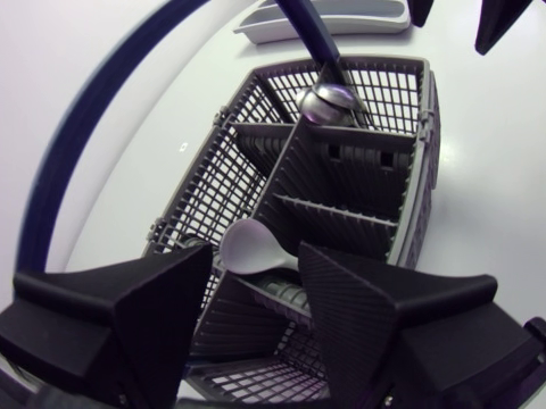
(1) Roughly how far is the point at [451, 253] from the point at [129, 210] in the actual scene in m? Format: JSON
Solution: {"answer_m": 0.486}
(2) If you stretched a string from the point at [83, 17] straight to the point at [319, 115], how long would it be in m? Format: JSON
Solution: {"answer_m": 0.662}
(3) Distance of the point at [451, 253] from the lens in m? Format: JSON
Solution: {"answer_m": 0.174}
